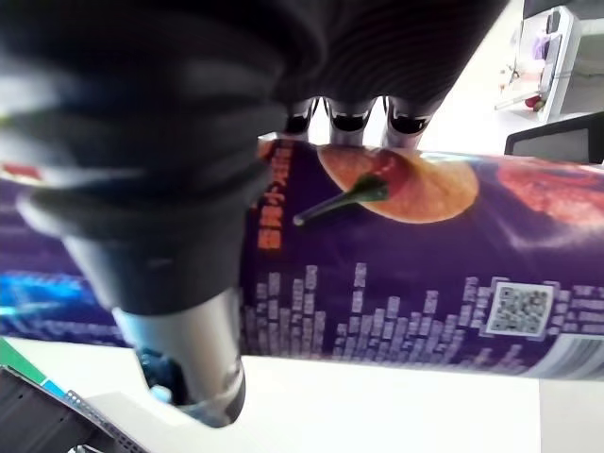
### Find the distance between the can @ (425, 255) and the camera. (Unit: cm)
7.6 cm

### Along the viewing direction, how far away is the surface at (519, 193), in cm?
8.2 cm

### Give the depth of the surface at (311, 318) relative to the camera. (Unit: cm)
8.1 cm

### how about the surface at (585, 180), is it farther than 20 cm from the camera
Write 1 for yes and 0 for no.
0

